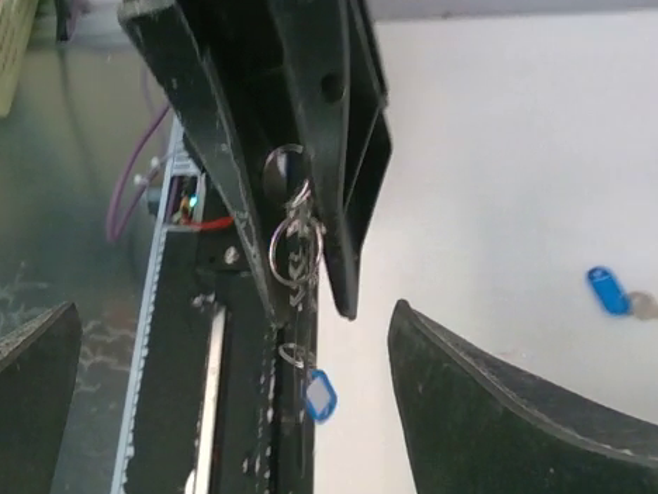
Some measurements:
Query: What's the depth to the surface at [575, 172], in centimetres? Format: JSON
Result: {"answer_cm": 63.6}
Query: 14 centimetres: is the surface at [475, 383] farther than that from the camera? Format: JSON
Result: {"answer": false}
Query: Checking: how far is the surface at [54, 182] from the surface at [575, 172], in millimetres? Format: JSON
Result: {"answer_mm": 539}
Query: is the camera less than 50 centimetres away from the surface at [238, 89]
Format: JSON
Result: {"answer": true}
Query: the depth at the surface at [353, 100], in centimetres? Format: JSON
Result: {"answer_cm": 22.5}
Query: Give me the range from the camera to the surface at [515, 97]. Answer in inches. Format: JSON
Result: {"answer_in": 27.0}
